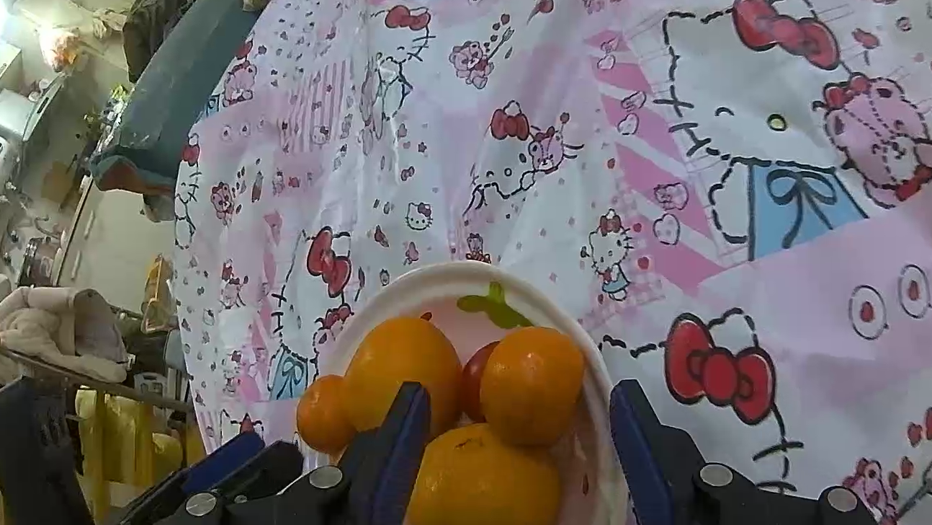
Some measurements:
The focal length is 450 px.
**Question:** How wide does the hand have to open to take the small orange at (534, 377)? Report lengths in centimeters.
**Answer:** 3.5 centimetres

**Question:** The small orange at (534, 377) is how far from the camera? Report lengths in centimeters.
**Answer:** 14.7 centimetres

